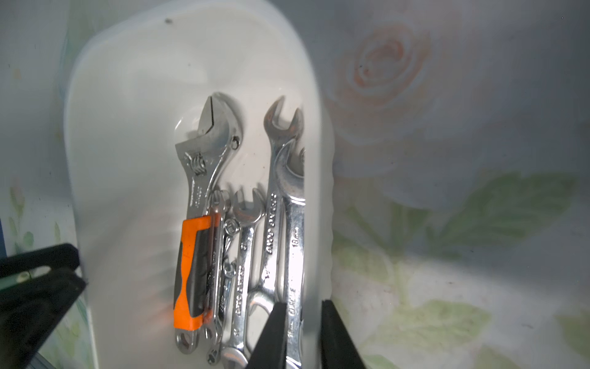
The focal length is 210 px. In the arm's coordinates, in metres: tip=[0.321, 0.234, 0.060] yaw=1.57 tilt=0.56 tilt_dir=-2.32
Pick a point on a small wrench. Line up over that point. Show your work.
Small wrench: pixel (249, 217)
Going straight down, the gripper lands at: (326, 263)
Gap right in the image ≈ -0.059 m
Gap up in the image ≈ 0.025 m
Image right, in the arm's axes = (cos(yaw), sin(yaw)) = (cos(1.57), sin(1.57)) = (0.001, 1.000)
Image up, in the arm's axes = (-sin(yaw), cos(yaw)) = (-1.000, 0.001)
Move = gap right · image right + gap up · image up = -0.059 · (0.001, 1.000) + 0.025 · (-1.000, 0.001) = (-0.025, -0.059) m
Target = tip + move = (0.321, 0.234) + (-0.025, -0.059) = (0.296, 0.175) m
Distance to move = √((-0.025)² + (-0.059)²) = 0.064 m
Lined up already (within 0.02 m)? 0.064 ≥ 0.02, so no
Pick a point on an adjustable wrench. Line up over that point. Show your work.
Adjustable wrench: pixel (206, 152)
Going straight down, the gripper lands at: (326, 263)
Gap right in the image ≈ -0.097 m
Gap up in the image ≈ 0.070 m
Image right, in the arm's axes = (cos(yaw), sin(yaw)) = (cos(1.57), sin(1.57)) = (0.001, 1.000)
Image up, in the arm's axes = (-sin(yaw), cos(yaw)) = (-1.000, 0.001)
Move = gap right · image right + gap up · image up = -0.097 · (0.001, 1.000) + 0.070 · (-1.000, 0.001) = (-0.070, -0.097) m
Target = tip + move = (0.321, 0.234) + (-0.070, -0.097) = (0.251, 0.137) m
Distance to move = √((-0.070)² + (-0.097)²) = 0.120 m
Lined up already (within 0.02 m)? 0.120 ≥ 0.02, so no
